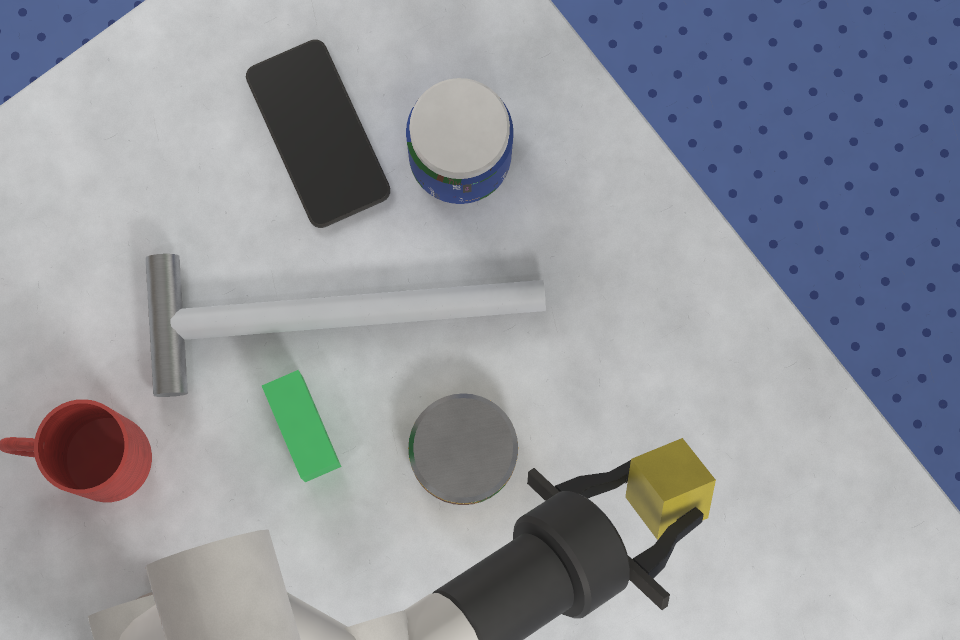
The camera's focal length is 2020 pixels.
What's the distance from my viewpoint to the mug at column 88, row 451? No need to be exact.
1.6 m

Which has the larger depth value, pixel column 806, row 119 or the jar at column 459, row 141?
pixel column 806, row 119

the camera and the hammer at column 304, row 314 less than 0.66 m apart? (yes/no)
no

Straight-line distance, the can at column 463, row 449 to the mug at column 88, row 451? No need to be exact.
0.3 m

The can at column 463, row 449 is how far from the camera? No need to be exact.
1.6 m

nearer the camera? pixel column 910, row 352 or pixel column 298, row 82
pixel column 298, row 82

